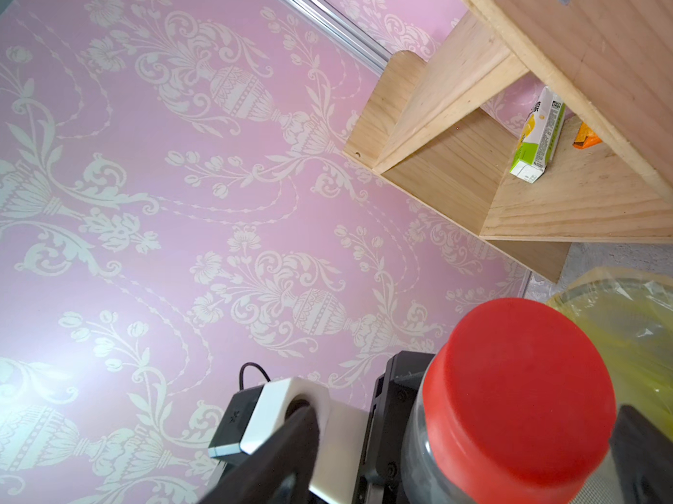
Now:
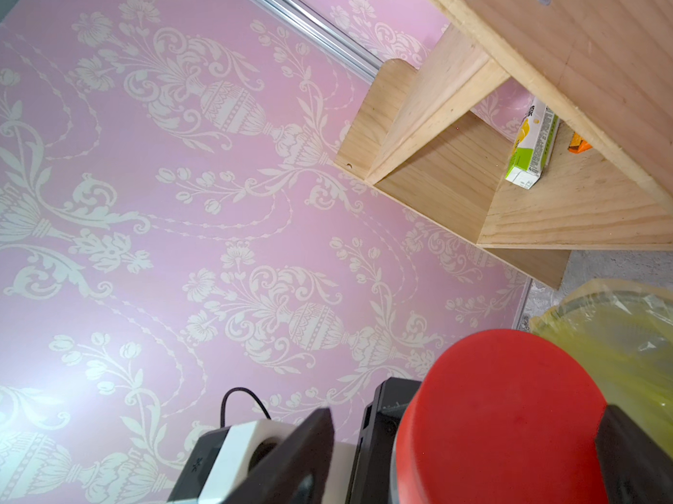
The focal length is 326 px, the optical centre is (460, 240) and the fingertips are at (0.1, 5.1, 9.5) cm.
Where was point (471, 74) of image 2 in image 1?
[490, 68]
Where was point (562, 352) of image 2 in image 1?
[572, 324]
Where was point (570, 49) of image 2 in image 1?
[586, 47]
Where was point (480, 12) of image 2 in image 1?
[505, 10]
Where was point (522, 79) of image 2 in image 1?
[540, 73]
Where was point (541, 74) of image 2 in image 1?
[559, 69]
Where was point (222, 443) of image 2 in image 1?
[258, 398]
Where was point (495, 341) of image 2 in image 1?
[509, 308]
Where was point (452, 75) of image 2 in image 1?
[469, 68]
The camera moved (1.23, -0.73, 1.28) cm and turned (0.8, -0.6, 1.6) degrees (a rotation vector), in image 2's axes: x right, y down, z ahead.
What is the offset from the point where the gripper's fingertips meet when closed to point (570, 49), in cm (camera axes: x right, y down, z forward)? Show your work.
In image 1: (586, 47)
Lens distortion: small
Corrected for the turn = (586, 47) rotated by (-0.8, 0.6, -1.6) degrees = (584, 49)
Shift in x = 584 - 570 = 14 px
Pixels from centre = 584 - 460 = 124 px
Depth = (focal length × move right - pixels from centre × move ahead) / shift = (326 × 1.23 - 124 × 1.28) / 14 = (400.98 - 158.72) / 14 = 242.26 / 14 = 17.3 cm
Right of the camera ≈ 5.9 cm
Down from the camera ≈ -9.5 cm
Offset = (right, down, depth) - fingertips = (5.9, -9.5, 17.3) - (0.1, 5.1, 9.5) = (5.8, -14.6, 7.8) cm
Between the fingers? no
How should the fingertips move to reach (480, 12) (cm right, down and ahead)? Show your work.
In image 1: (505, 10)
Lens distortion: small
Corrected for the turn = (505, 10) rotated by (-0.8, 0.6, -1.6) degrees = (502, 15)
Shift in x = 502 - 480 = 22 px
Pixels from centre = 502 - 460 = 42 px
Depth = (focal length × move right - pixels from centre × move ahead) / shift = (326 × 1.23 - 42 × 1.28) / 22 = (400.98 - 53.76) / 22 = 347.22 / 22 = 15.8 cm
Right of the camera ≈ 1.0 cm
Down from the camera ≈ -10.3 cm
Offset = (right, down, depth) - fingertips = (1.0, -10.3, 15.8) - (0.1, 5.1, 9.5) = (0.9, -15.4, 6.3) cm
Between the fingers? no
